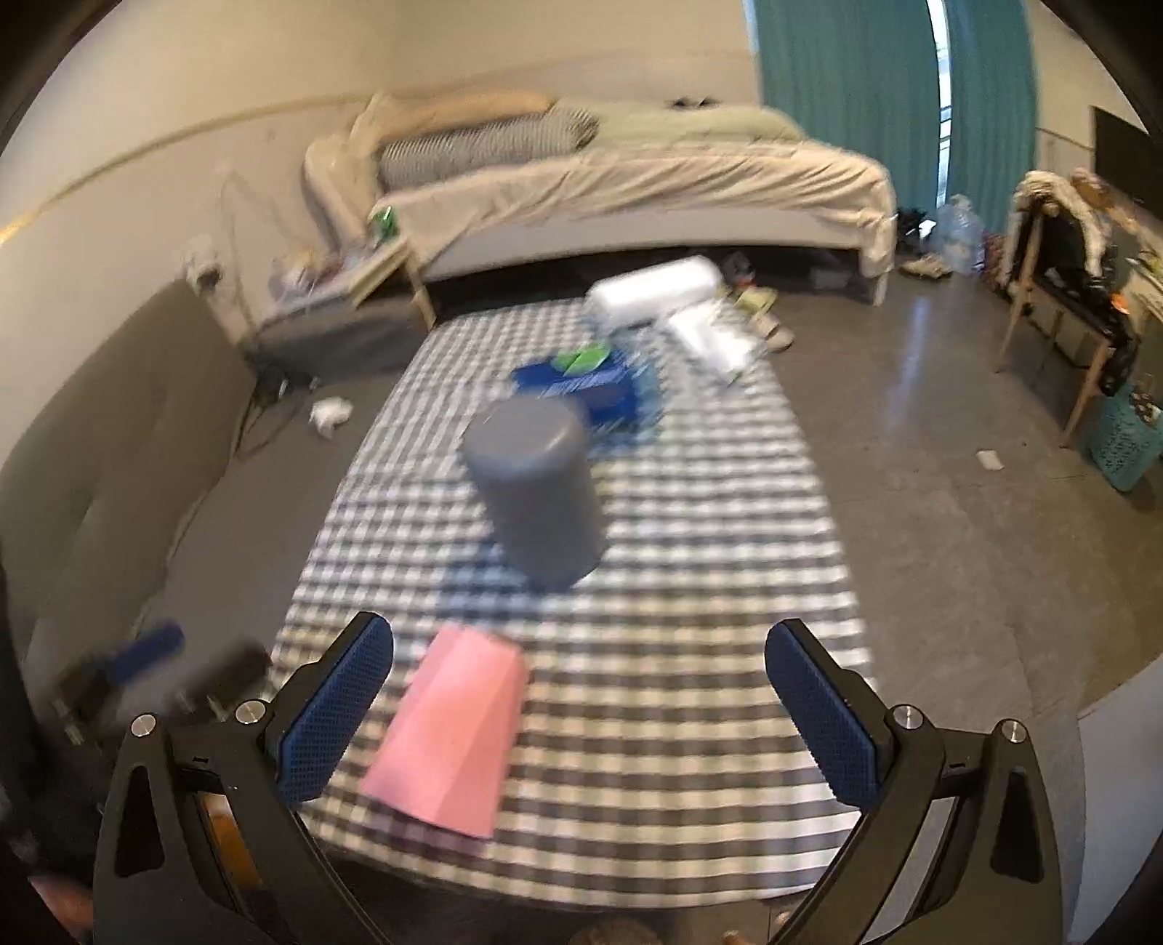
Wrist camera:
Q: Find the white paper roll in the camera frame (x right, y down, z forward) and report its coordinates in m.
A: (0.079, -0.213, 0.449)
Q: Give me the signed offset of the blue packet from the camera along each of the axes x right, y down, z forward, in m.
A: (0.000, -0.075, 0.312)
